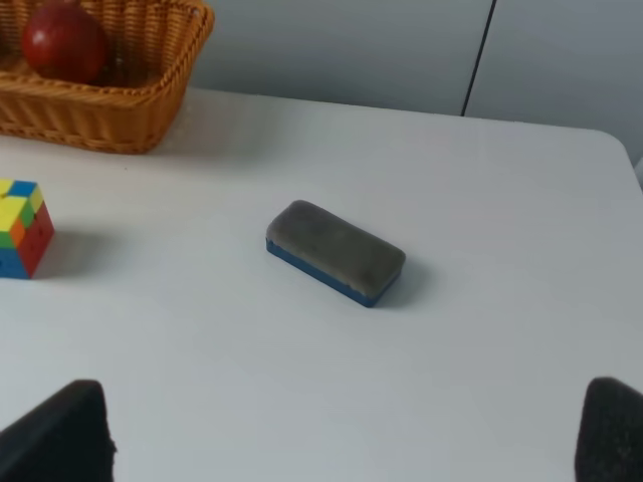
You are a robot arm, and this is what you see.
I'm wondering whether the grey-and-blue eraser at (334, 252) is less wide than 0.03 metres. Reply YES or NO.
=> NO
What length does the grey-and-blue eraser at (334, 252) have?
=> roughly 11.1 centimetres
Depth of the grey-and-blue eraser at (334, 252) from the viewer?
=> roughly 48.3 centimetres
